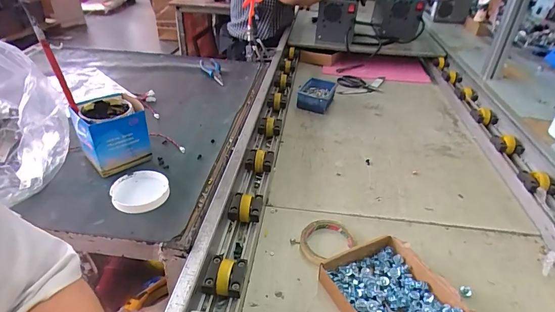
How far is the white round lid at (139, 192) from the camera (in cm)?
55.0
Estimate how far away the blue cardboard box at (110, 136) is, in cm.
61.4
